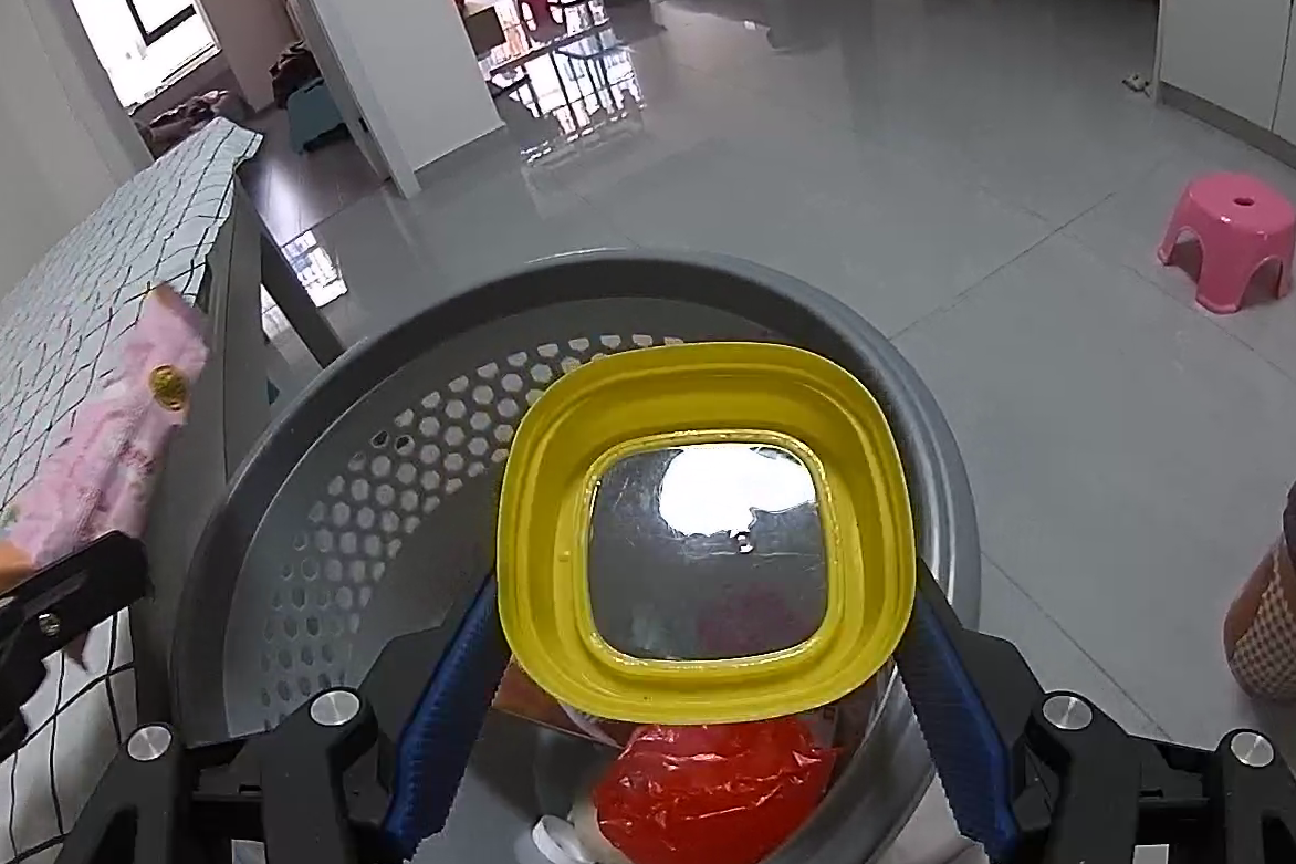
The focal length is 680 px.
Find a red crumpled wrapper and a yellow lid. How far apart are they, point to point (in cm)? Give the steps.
Red crumpled wrapper: pixel (708, 789), depth ≈ 21.1 cm
Yellow lid: pixel (702, 526), depth ≈ 11.8 cm
Offset in the image plane ≈ 11.0 cm
Depth offset = 21.1 - 11.8 = 9.3 cm
Straight-line distance = √(offset in the image plane² + depth offset²) = √(11.0² + 9.3²) = 14.4 cm
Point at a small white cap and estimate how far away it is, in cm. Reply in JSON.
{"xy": [558, 843], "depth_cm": 32.3}
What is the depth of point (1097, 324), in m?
1.13
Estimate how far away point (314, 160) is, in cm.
290.0
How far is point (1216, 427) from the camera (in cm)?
92.0
